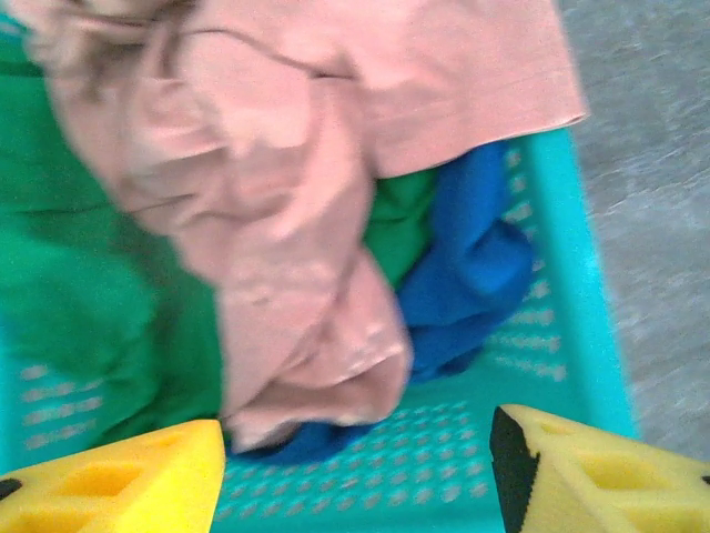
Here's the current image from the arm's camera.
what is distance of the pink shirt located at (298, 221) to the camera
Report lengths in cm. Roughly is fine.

approx. 18 cm

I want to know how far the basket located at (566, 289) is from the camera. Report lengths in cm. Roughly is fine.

approx. 16 cm

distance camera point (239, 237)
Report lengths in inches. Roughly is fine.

approx. 8 in

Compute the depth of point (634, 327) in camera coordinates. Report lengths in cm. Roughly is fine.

approx. 24 cm

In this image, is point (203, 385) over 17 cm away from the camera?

yes

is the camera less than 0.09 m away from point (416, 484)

no

